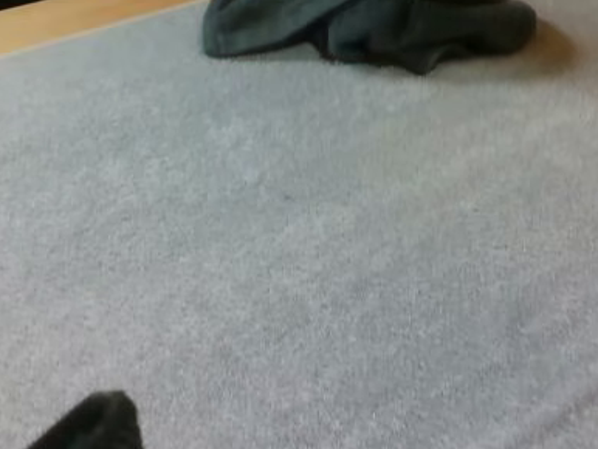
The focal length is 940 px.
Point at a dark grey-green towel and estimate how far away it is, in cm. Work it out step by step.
Pixel: (471, 23)
Endpoints: (203, 22), (534, 16)
Span in the image = √((534 − 203)² + (22 − 16)²) = 331 px
Real span ≈ 22.9 cm
Depth = focal length × real span / span in the image = 940 × 22.9 / 331 = 65.0 cm
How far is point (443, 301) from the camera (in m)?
0.469
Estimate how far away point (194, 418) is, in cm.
40.0
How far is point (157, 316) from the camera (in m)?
0.441
